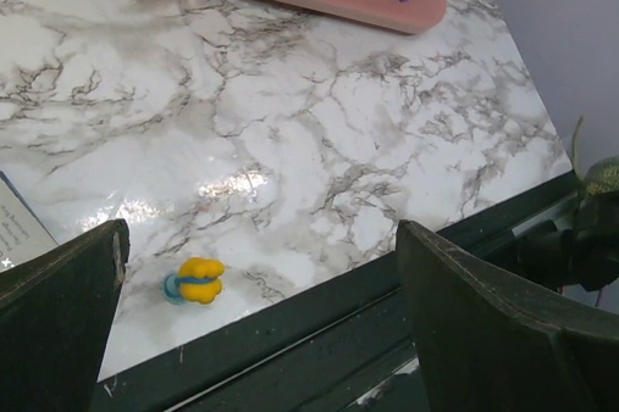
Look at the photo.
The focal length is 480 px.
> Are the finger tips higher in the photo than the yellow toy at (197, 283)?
Yes.
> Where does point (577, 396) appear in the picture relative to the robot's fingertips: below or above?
Below.
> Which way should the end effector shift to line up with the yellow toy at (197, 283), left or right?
Left.
